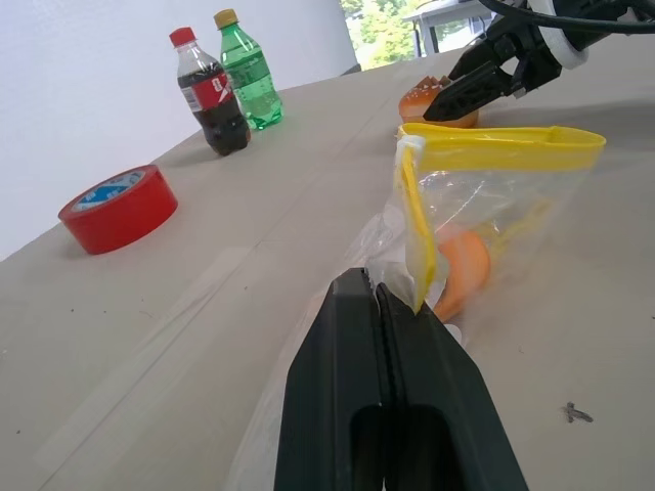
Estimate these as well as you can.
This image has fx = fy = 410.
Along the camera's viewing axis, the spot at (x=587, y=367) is 145 millimeters out.
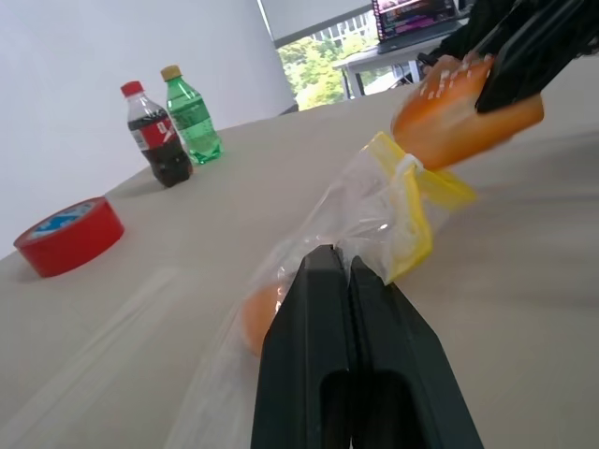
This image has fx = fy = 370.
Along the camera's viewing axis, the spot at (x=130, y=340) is 262 millimeters out.
